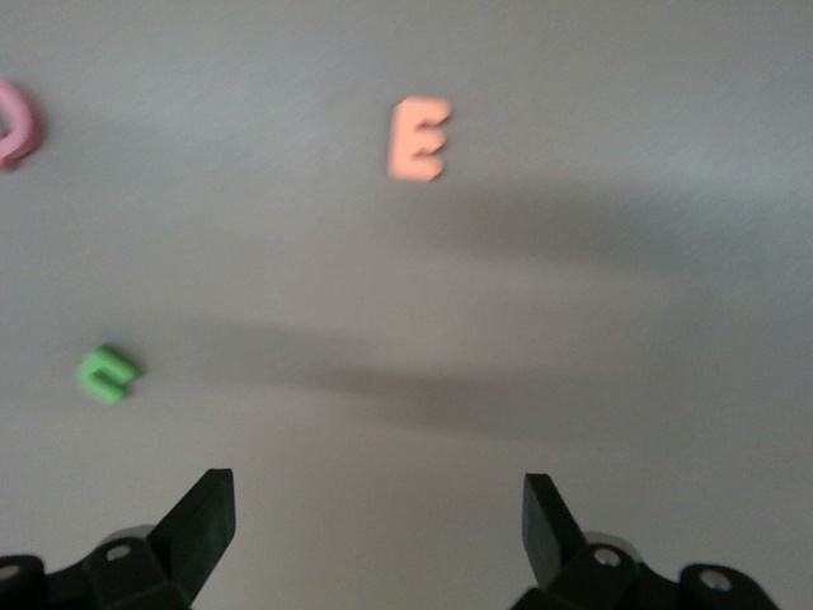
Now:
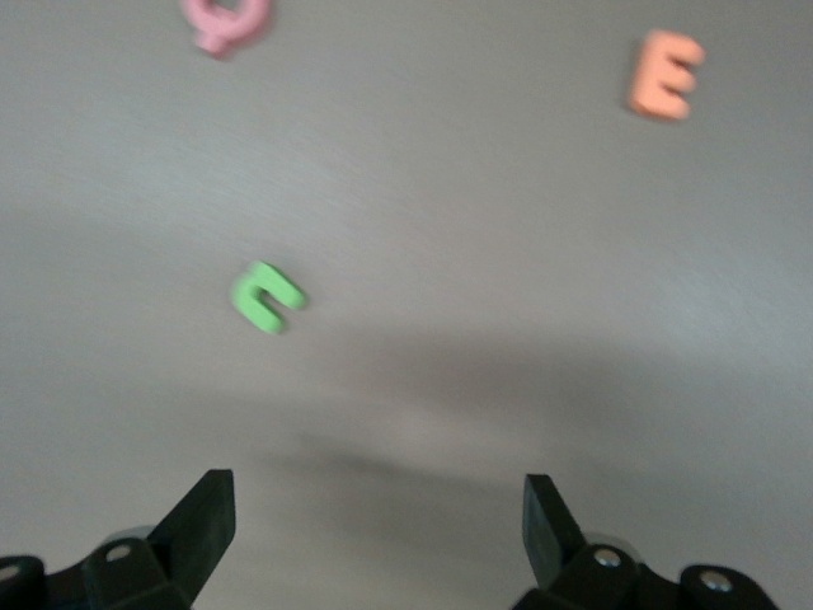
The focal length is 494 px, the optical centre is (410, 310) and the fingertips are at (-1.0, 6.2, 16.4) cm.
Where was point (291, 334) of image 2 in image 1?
[136, 397]
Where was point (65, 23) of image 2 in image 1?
out of view
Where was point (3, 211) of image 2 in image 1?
out of view
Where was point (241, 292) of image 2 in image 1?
[82, 379]
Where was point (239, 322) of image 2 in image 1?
[87, 402]
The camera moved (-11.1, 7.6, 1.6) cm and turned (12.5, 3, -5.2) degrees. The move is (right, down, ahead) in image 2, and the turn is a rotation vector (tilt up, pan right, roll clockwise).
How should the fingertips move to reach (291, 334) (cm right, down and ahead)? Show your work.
Same point in image 1: (136, 397)
Lens distortion: small
With the camera's turn undone = (136, 397) rotated by (-12.5, -3, 5.2) degrees = (70, 490)
Shift in x = 70 - 291 = -221 px
Pixels from centre = 70 - 410 = -340 px
Depth = (focal length * move right - pixels from centre * move ahead) / shift = (494 * (-11.1) - (-340) * 1.6) / (-221) = (-5483.4 - (-544)) / (-221) = -4939.4 / (-221) = 22.4 cm
Right of the camera = (x - centre x) * depth / focal length = (291 - 410) * 22.4 / 494 = -5.4 cm
Down from the camera = (y - centre y) * depth / focal length = (334 - 310) * 22.4 / 494 = 1.1 cm
From the fingertips = (right, down, depth) - fingertips = (-5.4, 1.1, 22.4) - (-1.0, 6.2, 16.4) = (-4.4, -5.1, 6.0) cm
Would the fingertips close on that exact spot? no
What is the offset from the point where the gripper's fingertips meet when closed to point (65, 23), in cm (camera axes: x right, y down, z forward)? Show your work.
Same point in image 1: out of view, so can't triangulate
Depth by eye ~ 20.6 cm
Right of the camera ~ -14.5 cm
Down from the camera ~ -12.1 cm
From the fingertips = (right, down, depth) - fingertips = (-14.5, -12.1, 20.6) - (-1.0, 6.2, 16.4) = (-13.5, -18.3, 4.2) cm
Would the fingertips close on that exact spot? no
